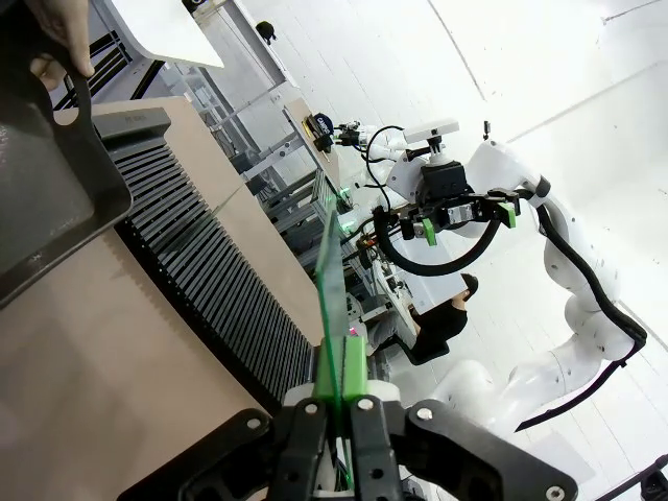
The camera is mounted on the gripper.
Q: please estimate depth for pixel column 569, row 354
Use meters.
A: about 0.675 meters
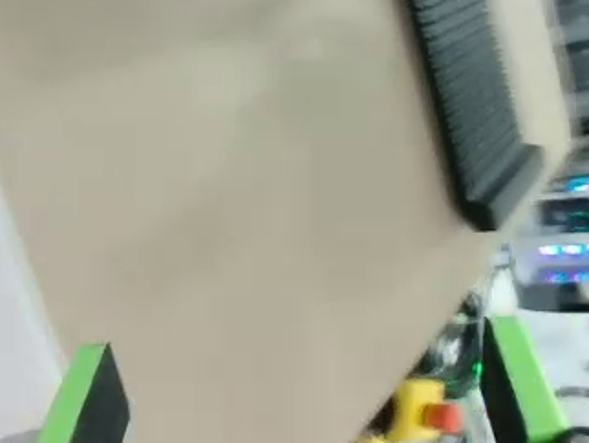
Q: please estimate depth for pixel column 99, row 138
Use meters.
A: about 0.376 meters
